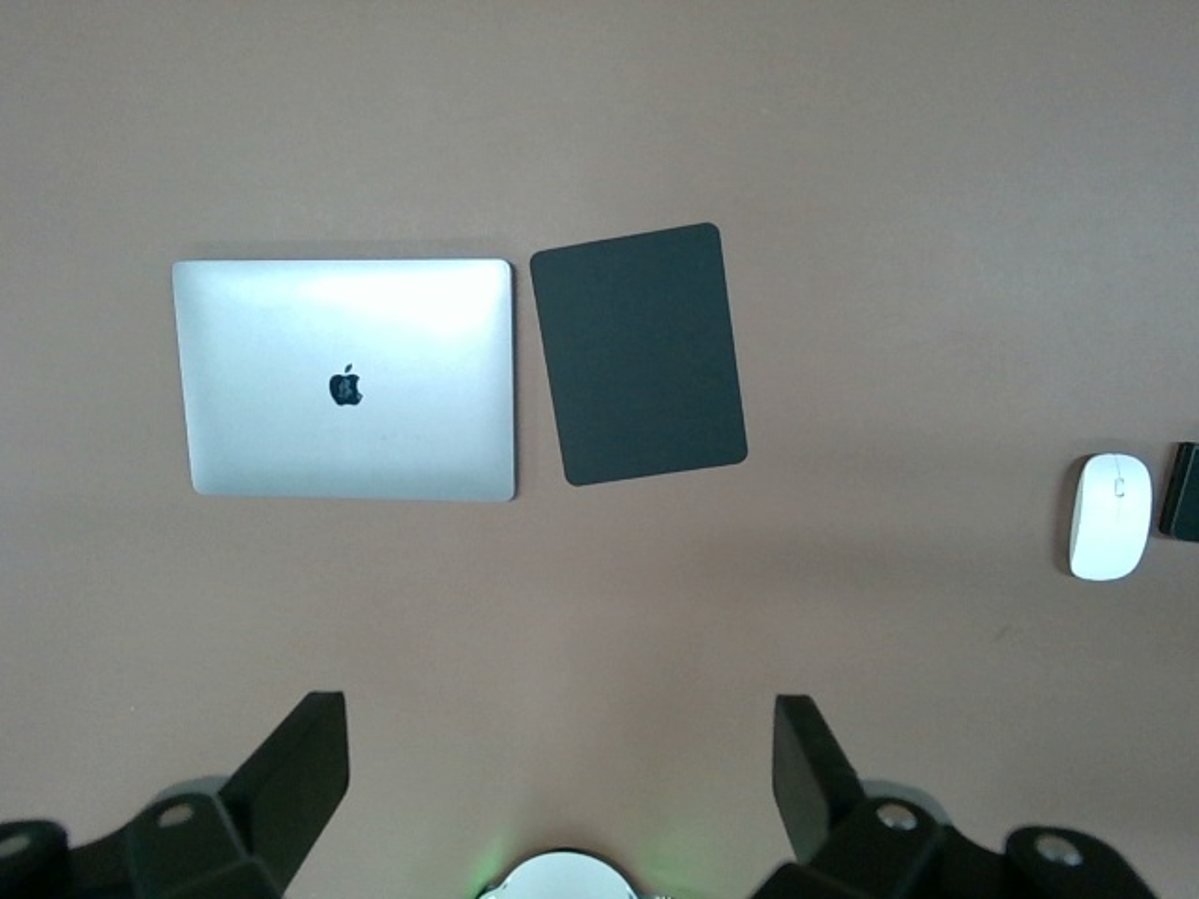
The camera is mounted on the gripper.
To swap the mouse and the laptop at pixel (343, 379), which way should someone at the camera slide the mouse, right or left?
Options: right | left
left
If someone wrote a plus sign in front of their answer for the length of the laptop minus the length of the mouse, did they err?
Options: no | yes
no
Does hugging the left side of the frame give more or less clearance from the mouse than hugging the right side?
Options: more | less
more
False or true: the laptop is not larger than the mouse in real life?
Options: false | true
false
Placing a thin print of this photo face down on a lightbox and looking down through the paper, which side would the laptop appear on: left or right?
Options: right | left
right
